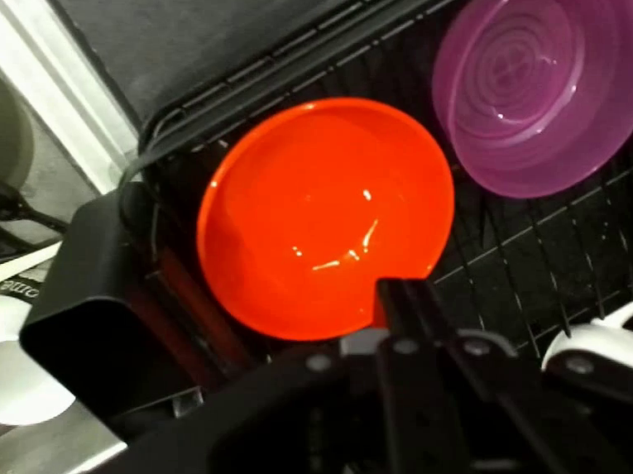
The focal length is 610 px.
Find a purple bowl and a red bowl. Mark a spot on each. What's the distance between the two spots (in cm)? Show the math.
Purple bowl: pixel (544, 78), depth ≈ 35.8 cm
Red bowl: pixel (327, 218), depth ≈ 37.0 cm
Gap across the image ≈ 15.2 cm
Depth gap = 37.0 − 35.8 = 1.2 cm
Straight-line distance = √(gap across the image² + depth gap²) = √(15.2² + 1.2²) = 15.2 cm
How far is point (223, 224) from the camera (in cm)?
32.5
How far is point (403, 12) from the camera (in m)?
0.278
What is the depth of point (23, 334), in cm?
25.9
